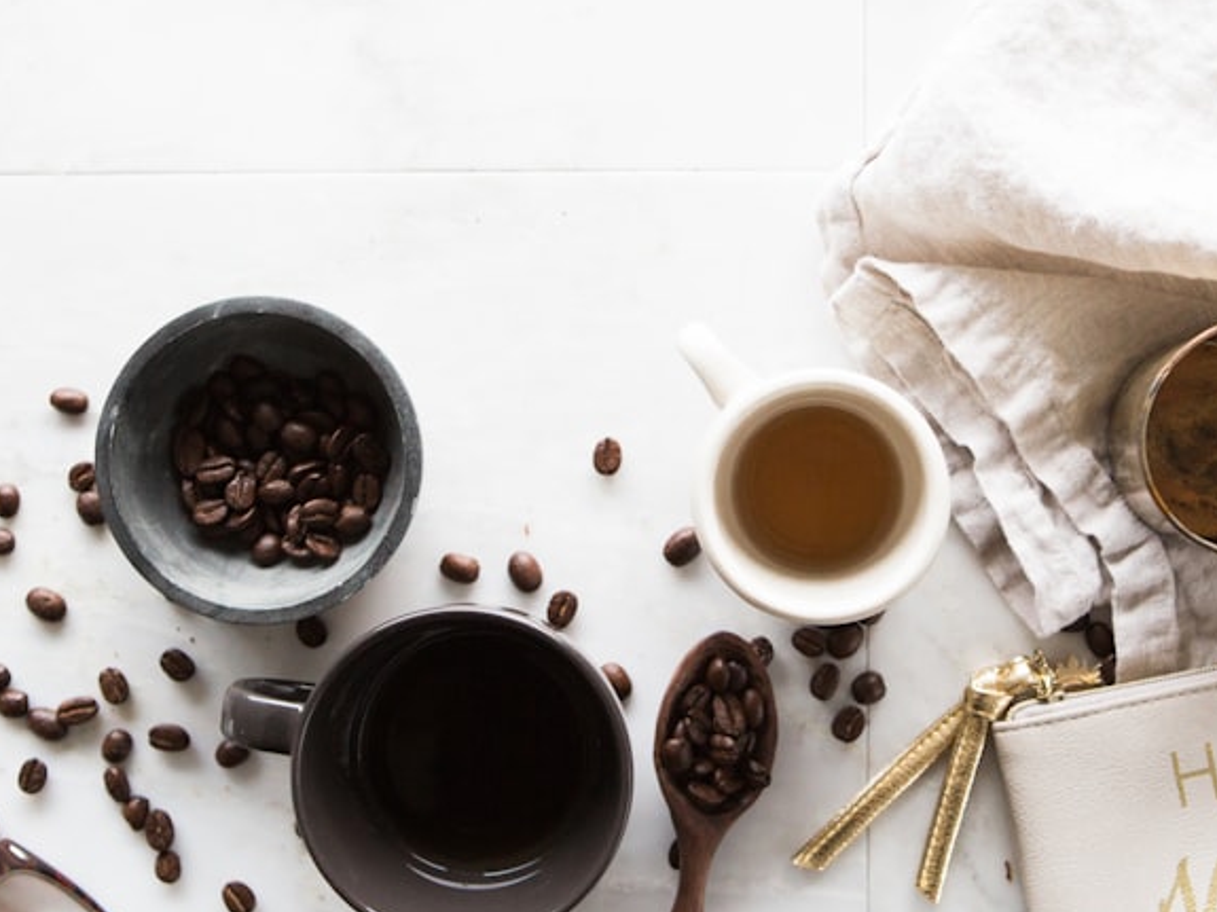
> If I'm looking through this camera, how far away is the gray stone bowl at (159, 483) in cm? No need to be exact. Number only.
50
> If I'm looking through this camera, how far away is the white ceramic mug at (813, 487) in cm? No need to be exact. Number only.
49
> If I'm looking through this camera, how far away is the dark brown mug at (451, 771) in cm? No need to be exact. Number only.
51
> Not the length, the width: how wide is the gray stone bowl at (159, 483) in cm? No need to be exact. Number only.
9
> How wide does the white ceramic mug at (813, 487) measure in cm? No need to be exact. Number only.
7
